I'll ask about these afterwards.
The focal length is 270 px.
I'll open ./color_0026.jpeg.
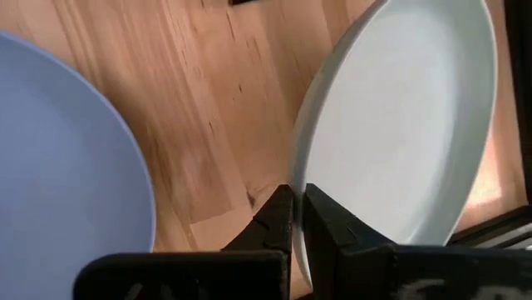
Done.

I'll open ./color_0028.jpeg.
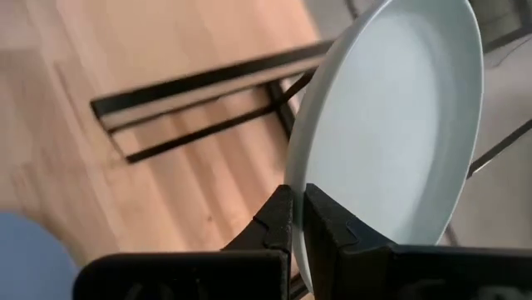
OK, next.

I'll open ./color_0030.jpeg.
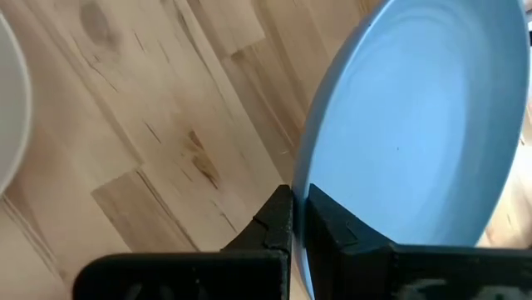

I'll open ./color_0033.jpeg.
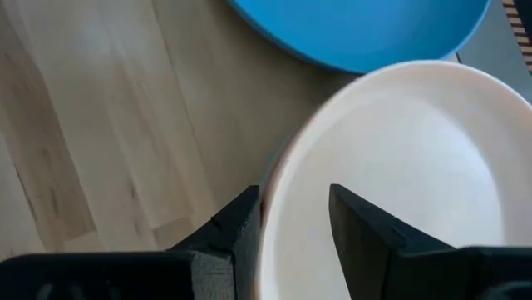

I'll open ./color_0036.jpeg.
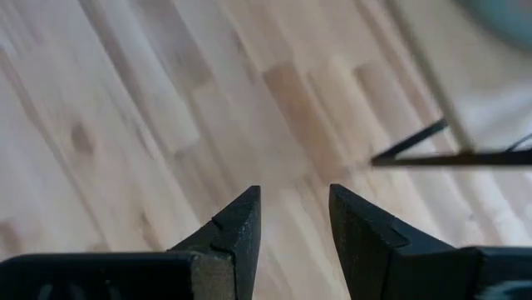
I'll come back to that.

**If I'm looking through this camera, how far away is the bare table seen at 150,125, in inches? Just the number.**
11.1

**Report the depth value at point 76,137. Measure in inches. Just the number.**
10.9

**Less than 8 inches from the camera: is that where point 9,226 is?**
No.

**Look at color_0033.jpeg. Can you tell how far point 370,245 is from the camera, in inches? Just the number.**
2.8

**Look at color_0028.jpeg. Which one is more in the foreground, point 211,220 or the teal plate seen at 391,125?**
teal plate seen at 391,125

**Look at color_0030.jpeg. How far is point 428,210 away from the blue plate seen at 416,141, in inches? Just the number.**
2.1

